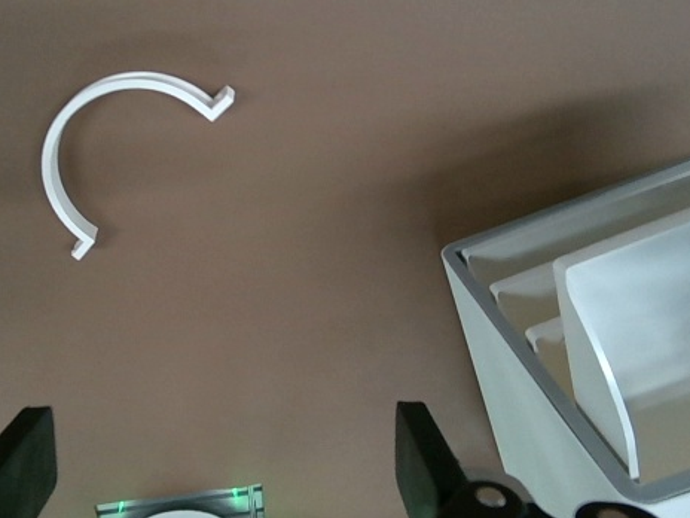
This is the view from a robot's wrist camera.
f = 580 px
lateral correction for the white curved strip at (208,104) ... left
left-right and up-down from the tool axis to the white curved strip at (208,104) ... 1 inch to the left and 4 inches up
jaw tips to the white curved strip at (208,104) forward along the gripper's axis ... 12 inches
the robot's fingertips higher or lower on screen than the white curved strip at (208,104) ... lower
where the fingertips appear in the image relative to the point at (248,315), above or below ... below
